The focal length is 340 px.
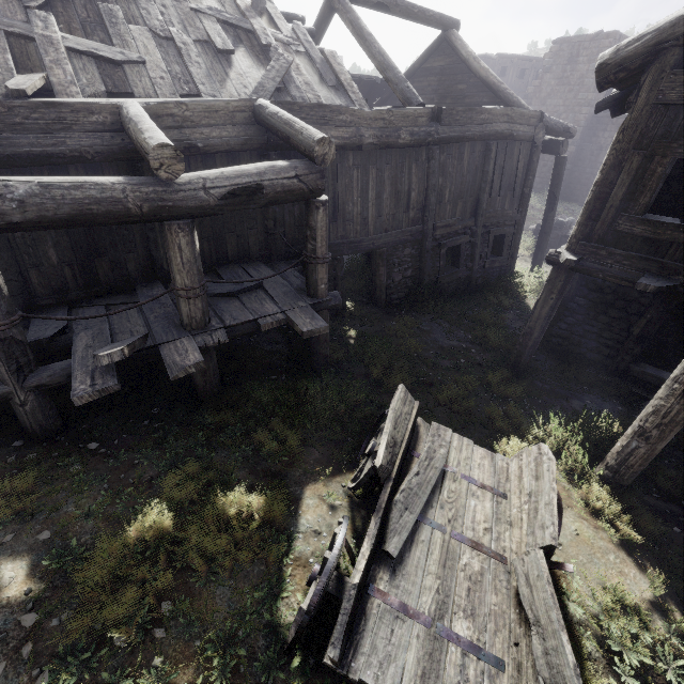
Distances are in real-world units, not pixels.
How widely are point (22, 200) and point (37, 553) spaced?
12.5 ft

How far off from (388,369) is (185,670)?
5.65 meters

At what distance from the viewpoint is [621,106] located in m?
7.20

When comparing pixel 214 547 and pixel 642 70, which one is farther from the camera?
pixel 642 70

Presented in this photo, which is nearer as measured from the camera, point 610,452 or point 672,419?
point 672,419

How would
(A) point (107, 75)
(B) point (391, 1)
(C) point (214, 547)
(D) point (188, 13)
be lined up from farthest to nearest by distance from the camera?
(B) point (391, 1) > (D) point (188, 13) > (A) point (107, 75) > (C) point (214, 547)

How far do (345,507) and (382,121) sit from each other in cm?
829

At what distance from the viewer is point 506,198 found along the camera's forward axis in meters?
11.7

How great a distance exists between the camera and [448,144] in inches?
374

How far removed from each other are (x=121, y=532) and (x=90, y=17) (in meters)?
9.26

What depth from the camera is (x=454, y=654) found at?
2896mm

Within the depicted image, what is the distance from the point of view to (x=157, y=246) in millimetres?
6566

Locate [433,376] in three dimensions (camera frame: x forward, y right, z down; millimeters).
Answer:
(7984, 2133, 811)

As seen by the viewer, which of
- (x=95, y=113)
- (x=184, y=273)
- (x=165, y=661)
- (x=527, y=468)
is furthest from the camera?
(x=95, y=113)

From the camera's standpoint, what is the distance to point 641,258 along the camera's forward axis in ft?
20.2

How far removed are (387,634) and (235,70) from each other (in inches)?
391

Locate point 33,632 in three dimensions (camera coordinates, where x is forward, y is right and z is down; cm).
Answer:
(300, -270, 255)

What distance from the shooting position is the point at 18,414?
4.64 m

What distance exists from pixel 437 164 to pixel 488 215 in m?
3.29

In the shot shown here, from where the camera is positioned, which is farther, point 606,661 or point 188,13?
point 188,13

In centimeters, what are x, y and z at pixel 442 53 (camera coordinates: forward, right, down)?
(1303, 385, -1097)

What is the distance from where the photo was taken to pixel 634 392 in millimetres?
8305

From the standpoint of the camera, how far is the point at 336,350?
8250mm
